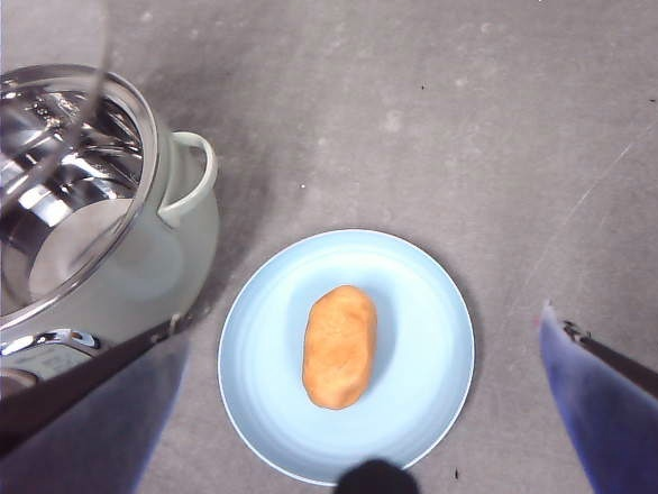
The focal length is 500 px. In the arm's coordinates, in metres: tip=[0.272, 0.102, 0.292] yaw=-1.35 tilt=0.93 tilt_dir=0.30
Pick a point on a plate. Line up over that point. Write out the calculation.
Plate: at (410, 404)
Spot straight below the gripper: (401, 468)
Error right in the image ≈ 0.008 m
Error up in the image ≈ 0.044 m
Image right, in the arm's axes = (cos(yaw), sin(yaw)) = (cos(-1.35), sin(-1.35)) = (0.219, -0.976)
Image up, in the arm's axes = (-sin(yaw), cos(yaw)) = (0.976, 0.219)
Move = error right · image right + error up · image up = 0.008 · (0.219, -0.976) + 0.044 · (0.976, 0.219) = (0.045, 0.002) m
Goal = tip + move = (0.272, 0.102) + (0.045, 0.002) = (0.317, 0.104) m
Length of the move = √(0.045² + 0.002²) = 0.045 m
Lined up before moving (within 0.02 m)? 0.045 ≥ 0.02, so no
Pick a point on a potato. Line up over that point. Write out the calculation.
Potato: at (340, 335)
Spot straight below the gripper: (401, 468)
Error right in the image ≈ -0.040 m
Error up in the image ≈ 0.080 m
Image right, in the arm's axes = (cos(yaw), sin(yaw)) = (cos(-1.35), sin(-1.35)) = (0.219, -0.976)
Image up, in the arm's axes = (-sin(yaw), cos(yaw)) = (0.976, 0.219)
Move = error right · image right + error up · image up = -0.040 · (0.219, -0.976) + 0.080 · (0.976, 0.219) = (0.069, 0.057) m
Goal = tip + move = (0.272, 0.102) + (0.069, 0.057) = (0.341, 0.159) m
Length of the move = √(0.069² + 0.057²) = 0.089 m
Lined up before moving (within 0.02 m)? 0.089 ≥ 0.02, so no
